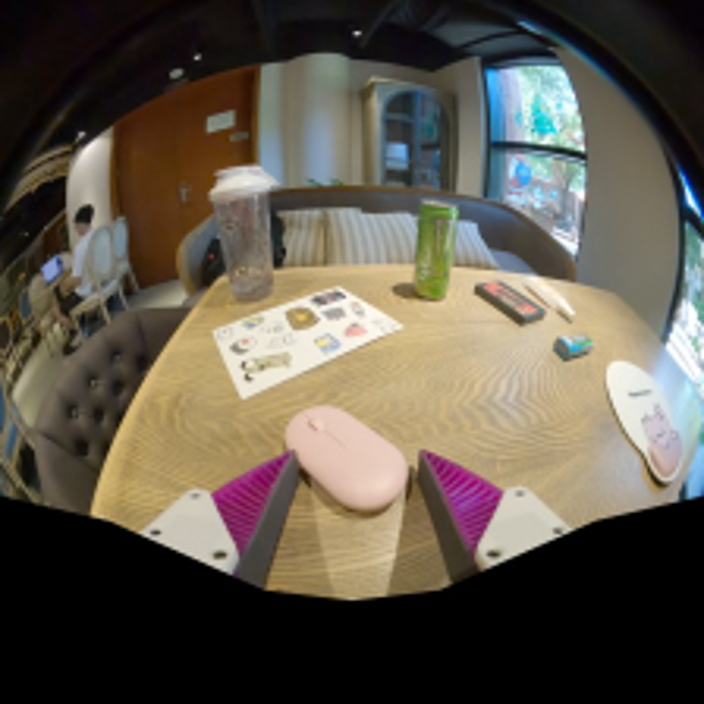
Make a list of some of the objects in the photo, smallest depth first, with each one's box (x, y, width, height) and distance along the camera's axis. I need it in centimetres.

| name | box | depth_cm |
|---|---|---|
| small blue battery | [553, 336, 41, 25] | 28.9 |
| clear plastic cup | [211, 167, 66, 135] | 30.7 |
| white sticker sheet | [214, 286, 188, 113] | 31.2 |
| green drink can | [415, 201, 44, 98] | 36.9 |
| black rectangular box | [475, 283, 69, 41] | 37.9 |
| white pen | [525, 277, 50, 44] | 44.2 |
| striped cushion | [327, 211, 91, 53] | 107.6 |
| striped cushion | [456, 220, 44, 50] | 108.3 |
| striped cushion | [277, 207, 50, 60] | 119.6 |

